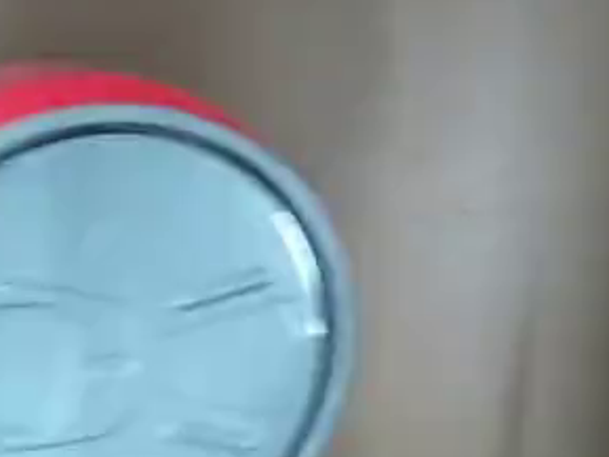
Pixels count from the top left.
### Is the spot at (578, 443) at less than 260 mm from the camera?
no

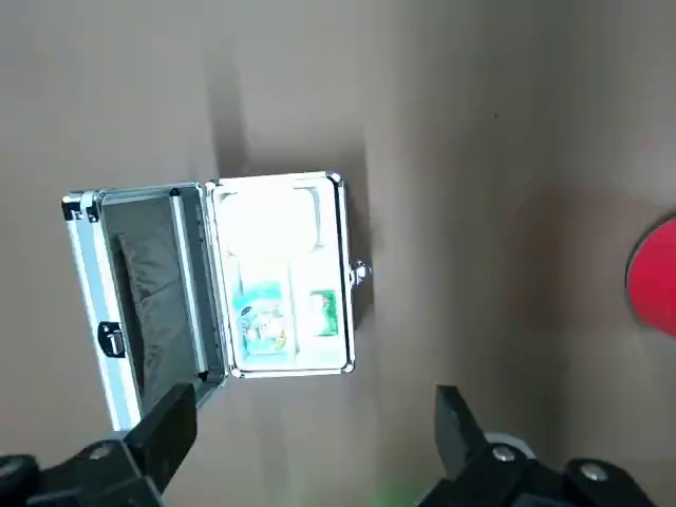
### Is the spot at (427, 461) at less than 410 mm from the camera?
no

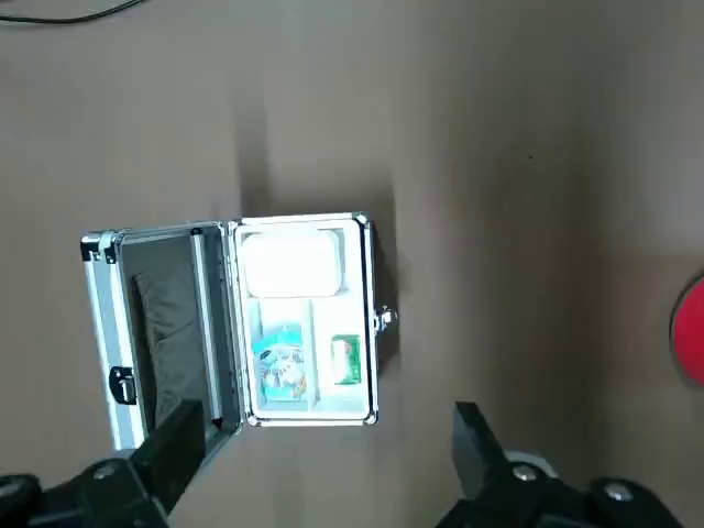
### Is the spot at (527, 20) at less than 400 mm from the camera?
no

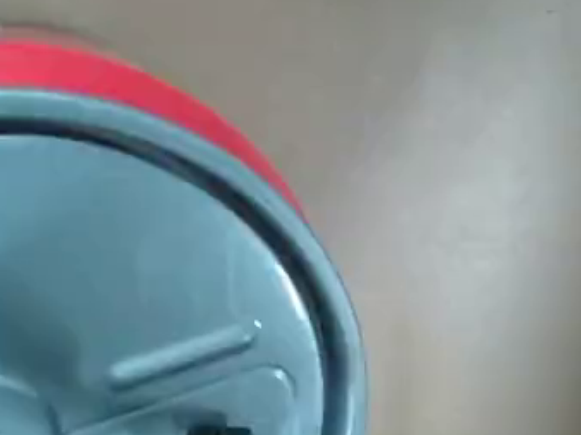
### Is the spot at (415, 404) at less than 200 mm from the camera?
no

